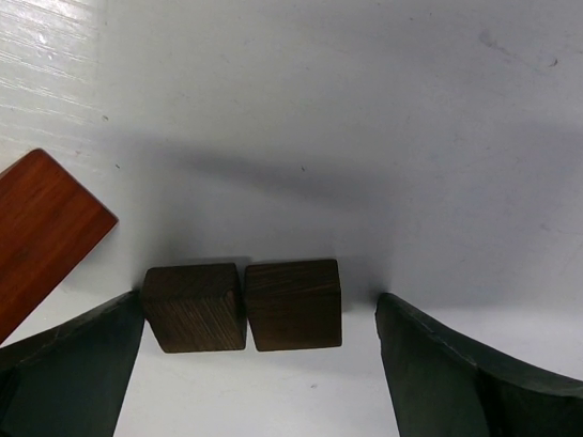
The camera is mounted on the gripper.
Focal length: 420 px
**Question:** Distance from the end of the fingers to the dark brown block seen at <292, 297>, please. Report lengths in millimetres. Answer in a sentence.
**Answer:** The Euclidean distance from the gripper fingertips to the dark brown block seen at <292, 297> is 23 mm.

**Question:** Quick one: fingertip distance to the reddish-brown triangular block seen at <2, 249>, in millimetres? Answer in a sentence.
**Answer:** Measured at the fingertips, my distance to the reddish-brown triangular block seen at <2, 249> is 79 mm.

